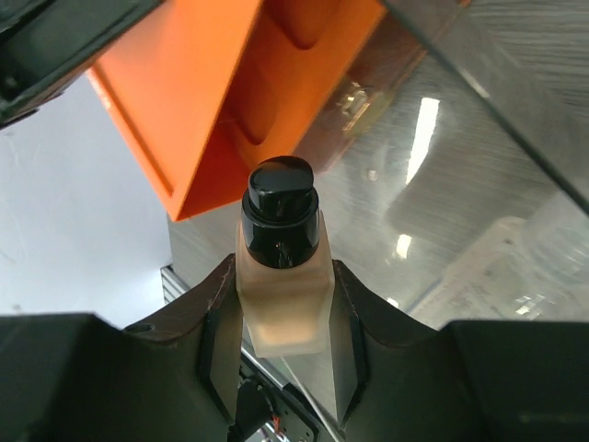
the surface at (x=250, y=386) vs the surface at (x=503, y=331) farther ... The surface at (x=250, y=386).
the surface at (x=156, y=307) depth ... 0.726 metres.
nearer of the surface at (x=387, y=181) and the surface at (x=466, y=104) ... The surface at (x=466, y=104).
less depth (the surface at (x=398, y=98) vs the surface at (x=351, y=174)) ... The surface at (x=398, y=98).
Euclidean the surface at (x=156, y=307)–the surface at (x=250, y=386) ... 0.314 metres.
